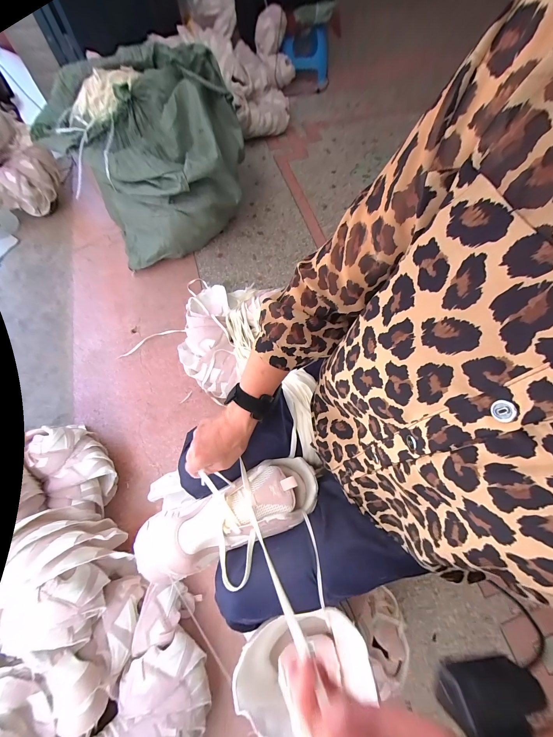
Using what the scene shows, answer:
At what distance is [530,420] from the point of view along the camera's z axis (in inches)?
5.40

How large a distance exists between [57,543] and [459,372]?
75.9 centimetres

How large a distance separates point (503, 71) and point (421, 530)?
1.104 ft

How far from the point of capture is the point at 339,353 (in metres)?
0.29

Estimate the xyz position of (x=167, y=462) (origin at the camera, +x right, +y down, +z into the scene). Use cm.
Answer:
(-34.2, 29.5, 82.2)

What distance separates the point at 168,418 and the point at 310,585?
66.8cm

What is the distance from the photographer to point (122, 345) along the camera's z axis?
98.2 centimetres

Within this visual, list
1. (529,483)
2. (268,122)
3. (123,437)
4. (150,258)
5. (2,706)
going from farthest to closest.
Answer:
(268,122), (150,258), (123,437), (2,706), (529,483)

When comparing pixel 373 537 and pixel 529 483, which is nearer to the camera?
pixel 529 483

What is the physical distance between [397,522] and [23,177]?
1.67 m

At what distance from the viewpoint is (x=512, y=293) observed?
136mm

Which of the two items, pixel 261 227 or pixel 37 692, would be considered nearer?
pixel 37 692

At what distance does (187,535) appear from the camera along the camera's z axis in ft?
1.22

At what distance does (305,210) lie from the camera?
52.16 inches

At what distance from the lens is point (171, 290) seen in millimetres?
1091

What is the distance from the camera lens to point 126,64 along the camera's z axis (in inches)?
34.74

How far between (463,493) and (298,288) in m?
0.24

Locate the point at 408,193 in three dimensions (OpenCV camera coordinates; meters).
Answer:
(0.093, -0.124, 0.186)

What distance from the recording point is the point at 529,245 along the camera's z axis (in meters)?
0.13

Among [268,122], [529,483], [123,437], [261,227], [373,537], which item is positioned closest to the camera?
[529,483]

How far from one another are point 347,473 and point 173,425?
683 millimetres

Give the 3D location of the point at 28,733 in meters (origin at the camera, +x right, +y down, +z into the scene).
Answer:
(-0.429, 0.632, 0.455)

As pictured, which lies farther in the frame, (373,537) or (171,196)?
(171,196)
